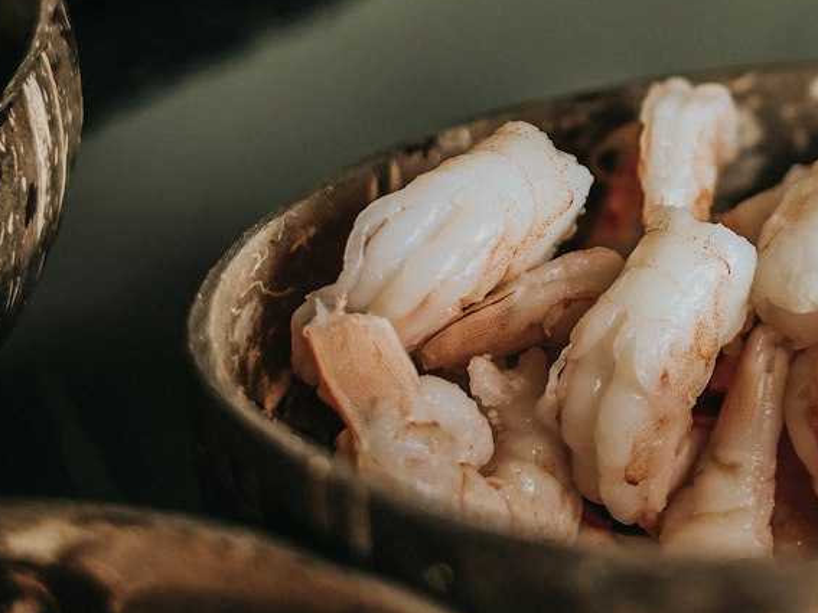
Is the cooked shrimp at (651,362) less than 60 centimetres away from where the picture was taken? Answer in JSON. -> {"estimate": true}
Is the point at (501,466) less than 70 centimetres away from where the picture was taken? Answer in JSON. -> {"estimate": true}
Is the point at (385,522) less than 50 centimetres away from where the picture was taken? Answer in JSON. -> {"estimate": true}
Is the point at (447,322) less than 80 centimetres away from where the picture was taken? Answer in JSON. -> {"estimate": true}
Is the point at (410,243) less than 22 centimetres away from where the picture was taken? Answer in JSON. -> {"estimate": false}
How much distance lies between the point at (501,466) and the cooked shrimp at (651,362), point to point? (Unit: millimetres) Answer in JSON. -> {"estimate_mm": 21}
